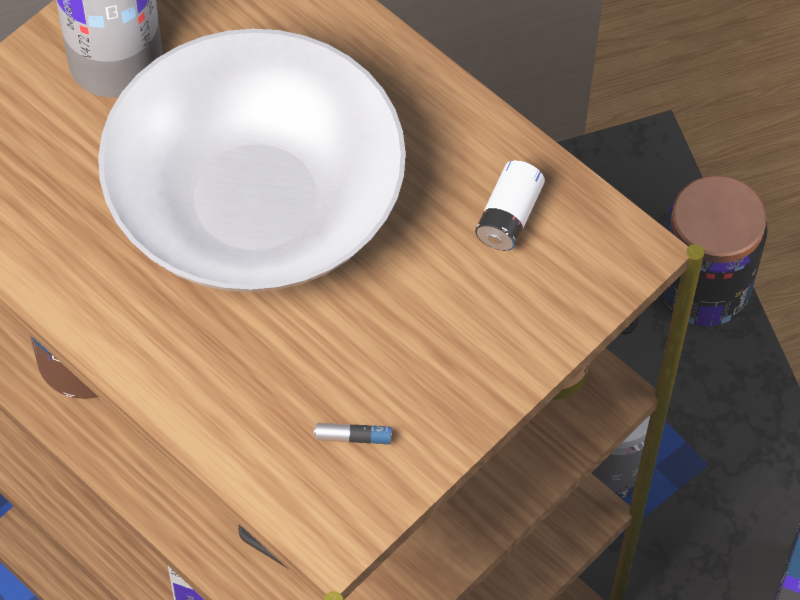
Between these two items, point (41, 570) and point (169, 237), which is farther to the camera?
point (41, 570)

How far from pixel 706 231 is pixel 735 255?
0.03 m

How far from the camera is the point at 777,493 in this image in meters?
2.11

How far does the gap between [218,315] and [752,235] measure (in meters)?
0.71

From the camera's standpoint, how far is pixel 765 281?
3.29m

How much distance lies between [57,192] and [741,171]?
1.95 metres

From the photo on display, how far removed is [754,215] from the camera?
209.3cm

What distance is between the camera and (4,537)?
2.06 metres

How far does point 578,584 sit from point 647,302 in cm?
57.6

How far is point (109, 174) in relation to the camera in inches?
59.04

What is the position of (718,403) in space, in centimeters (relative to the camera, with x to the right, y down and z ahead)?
(27.2, 8.8, 214.6)

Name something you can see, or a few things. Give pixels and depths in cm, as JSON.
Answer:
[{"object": "battery", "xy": [509, 205], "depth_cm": 151.4}, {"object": "jar", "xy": [725, 244], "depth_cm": 207.9}]

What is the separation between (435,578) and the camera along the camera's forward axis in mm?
1633

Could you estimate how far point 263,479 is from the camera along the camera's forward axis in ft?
4.77

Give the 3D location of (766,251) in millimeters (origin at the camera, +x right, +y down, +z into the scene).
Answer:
(483, -64, 3313)

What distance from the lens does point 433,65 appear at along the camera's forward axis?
159.3 cm

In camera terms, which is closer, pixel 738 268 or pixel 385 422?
pixel 385 422
